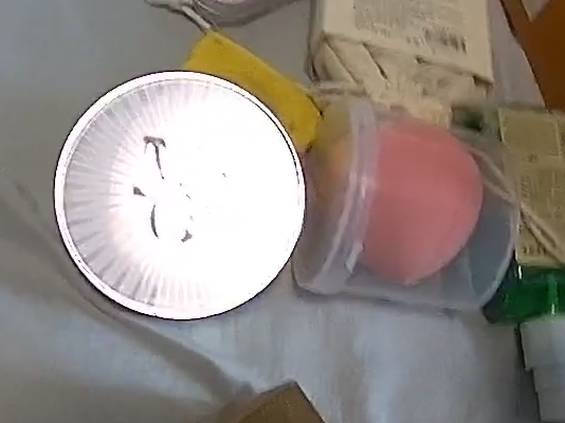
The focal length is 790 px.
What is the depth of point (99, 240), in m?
0.233
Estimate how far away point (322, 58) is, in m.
0.277
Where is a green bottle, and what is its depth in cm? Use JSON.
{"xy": [560, 216], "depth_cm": 26.3}
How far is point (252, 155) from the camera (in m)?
0.236
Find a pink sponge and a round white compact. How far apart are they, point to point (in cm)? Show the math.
Pink sponge: pixel (403, 213), depth: about 23.0 cm
Round white compact: pixel (180, 196), depth: about 23.4 cm
Difference in the image plane: about 6.7 cm
Depth difference = 23.4 - 23.0 = 0.4 cm
Total distance = sqrt(difference in the image plane^2 + depth difference^2) = sqrt(6.7^2 + 0.4^2) = 6.7 cm
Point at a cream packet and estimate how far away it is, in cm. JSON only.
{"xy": [403, 10], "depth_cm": 28.0}
